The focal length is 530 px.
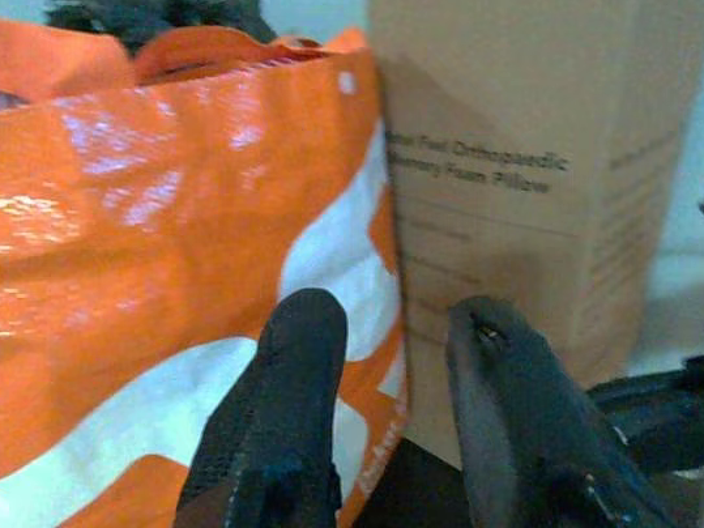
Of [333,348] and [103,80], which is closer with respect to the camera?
[333,348]

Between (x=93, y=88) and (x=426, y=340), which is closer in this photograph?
(x=93, y=88)

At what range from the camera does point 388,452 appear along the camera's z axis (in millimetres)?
406

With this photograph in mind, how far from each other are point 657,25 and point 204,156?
236 mm

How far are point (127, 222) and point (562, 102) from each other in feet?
0.749

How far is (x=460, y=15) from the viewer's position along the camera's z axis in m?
0.309

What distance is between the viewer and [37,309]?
0.197 metres

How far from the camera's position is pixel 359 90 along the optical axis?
282 millimetres

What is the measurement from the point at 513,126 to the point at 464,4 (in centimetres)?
7.4

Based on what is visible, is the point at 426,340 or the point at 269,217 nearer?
the point at 269,217

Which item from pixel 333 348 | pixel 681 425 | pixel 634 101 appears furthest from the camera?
pixel 634 101

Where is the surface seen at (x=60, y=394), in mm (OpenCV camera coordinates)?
(-114, 51, 207)

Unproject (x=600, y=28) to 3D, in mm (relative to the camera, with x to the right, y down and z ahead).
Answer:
(122, -116, 263)

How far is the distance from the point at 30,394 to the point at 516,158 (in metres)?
0.274

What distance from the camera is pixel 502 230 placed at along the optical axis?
1.128 ft

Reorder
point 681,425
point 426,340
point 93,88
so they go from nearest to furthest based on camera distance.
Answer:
point 681,425
point 93,88
point 426,340

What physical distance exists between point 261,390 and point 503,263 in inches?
11.93

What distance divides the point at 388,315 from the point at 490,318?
26.6 centimetres

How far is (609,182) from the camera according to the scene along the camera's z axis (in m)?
0.294

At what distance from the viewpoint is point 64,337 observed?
0.203 metres

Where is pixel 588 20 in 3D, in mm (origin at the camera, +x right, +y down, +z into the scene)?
(117, -120, 265)

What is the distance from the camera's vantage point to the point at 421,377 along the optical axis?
0.444 metres

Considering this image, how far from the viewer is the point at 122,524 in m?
0.232
